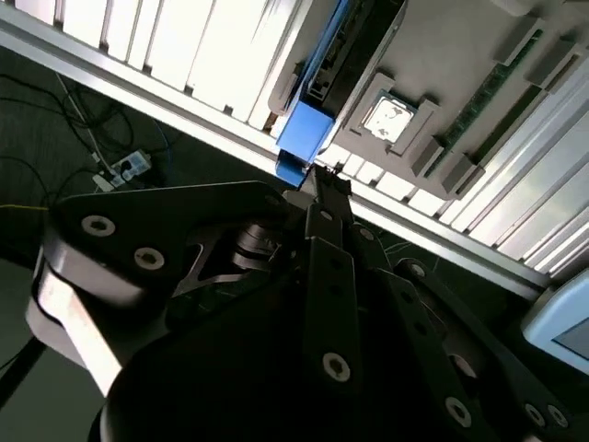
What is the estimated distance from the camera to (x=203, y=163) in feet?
4.206

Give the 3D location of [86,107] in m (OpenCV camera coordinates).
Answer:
(-0.686, -0.372, 1.199)

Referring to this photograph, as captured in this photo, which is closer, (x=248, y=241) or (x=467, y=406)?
(x=467, y=406)

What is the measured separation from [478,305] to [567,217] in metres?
1.368

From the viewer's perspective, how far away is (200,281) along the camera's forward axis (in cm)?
10.2

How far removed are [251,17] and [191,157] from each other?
1.028m

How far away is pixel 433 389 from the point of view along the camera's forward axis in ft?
0.223

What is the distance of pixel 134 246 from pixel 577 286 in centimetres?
45.8

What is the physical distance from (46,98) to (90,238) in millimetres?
1422

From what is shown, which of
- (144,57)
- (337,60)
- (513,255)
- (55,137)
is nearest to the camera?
(337,60)

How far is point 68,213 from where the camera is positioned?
0.241 ft

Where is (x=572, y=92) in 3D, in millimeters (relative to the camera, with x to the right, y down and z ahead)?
(242, -109, 311)

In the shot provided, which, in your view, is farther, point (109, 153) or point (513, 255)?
point (109, 153)

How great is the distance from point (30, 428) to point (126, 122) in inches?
43.00

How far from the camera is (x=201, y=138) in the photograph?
358 mm

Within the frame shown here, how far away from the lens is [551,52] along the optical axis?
283 millimetres

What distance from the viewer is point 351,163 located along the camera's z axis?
362 mm

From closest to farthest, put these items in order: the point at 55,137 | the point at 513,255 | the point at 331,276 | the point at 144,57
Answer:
the point at 331,276 → the point at 144,57 → the point at 513,255 → the point at 55,137

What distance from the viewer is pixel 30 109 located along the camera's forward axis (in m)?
1.213

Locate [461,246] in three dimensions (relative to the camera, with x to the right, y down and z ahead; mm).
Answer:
(190, 31, 409)

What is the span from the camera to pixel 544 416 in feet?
0.271

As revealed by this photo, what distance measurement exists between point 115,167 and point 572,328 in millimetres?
1326

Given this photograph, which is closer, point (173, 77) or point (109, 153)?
point (173, 77)
